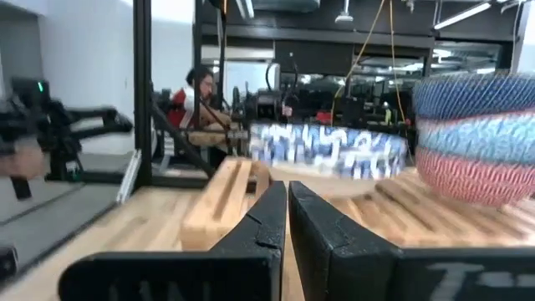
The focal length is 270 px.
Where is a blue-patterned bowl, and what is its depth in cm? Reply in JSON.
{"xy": [357, 154], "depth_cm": 24.9}
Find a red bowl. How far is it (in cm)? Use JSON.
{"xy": [476, 182], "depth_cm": 27.0}
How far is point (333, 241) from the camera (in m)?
0.063
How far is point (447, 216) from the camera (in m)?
0.270
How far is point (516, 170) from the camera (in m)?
0.251
